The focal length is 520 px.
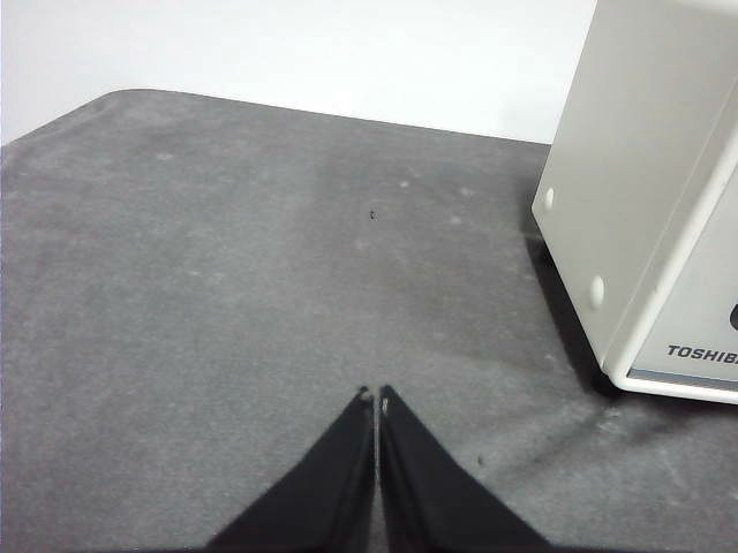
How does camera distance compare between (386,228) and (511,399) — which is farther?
(386,228)

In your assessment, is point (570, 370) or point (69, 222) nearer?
point (570, 370)

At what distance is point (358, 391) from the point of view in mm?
285

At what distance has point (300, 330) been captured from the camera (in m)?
0.324

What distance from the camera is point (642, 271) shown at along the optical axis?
0.249 meters

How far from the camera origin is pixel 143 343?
299 mm

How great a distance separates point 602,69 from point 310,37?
1.420 ft

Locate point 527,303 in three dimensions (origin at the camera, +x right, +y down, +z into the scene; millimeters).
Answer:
(108, 19, 379)

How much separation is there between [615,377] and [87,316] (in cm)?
29.9

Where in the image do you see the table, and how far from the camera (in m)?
(232, 289), 0.351 m

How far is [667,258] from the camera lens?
23.2 cm

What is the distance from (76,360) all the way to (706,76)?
32.9cm

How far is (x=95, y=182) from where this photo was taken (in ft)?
1.513

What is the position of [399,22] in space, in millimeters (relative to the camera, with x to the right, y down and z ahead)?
(26, -310, 640)

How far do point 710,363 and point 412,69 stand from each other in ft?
1.721

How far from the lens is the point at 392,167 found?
0.573 meters

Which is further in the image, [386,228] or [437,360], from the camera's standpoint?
[386,228]

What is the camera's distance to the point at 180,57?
0.676 metres
